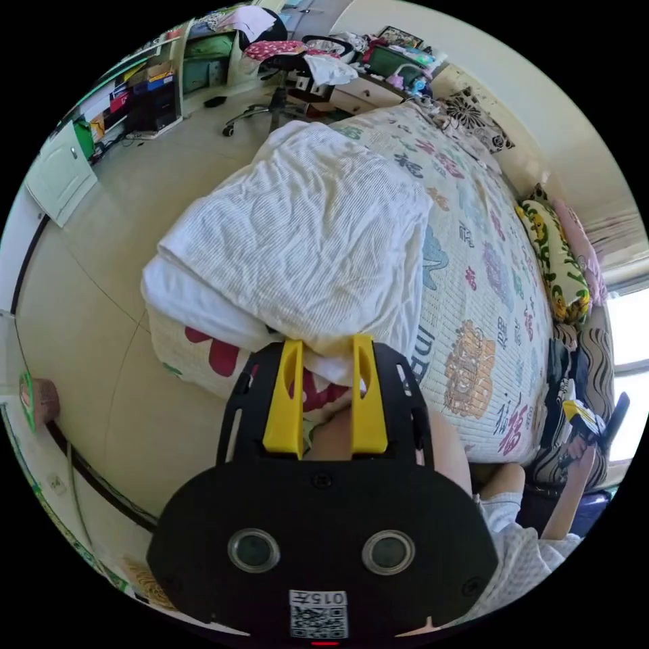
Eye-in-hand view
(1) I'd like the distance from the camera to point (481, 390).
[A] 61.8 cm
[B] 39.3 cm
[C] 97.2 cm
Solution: B
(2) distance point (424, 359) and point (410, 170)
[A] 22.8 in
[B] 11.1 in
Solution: A
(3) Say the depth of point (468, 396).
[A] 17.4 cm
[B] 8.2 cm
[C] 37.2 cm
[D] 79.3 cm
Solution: C
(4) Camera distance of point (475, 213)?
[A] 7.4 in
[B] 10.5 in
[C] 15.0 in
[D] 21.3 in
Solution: D
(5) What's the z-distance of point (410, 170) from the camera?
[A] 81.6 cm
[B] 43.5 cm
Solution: B
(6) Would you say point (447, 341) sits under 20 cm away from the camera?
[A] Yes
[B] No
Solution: B
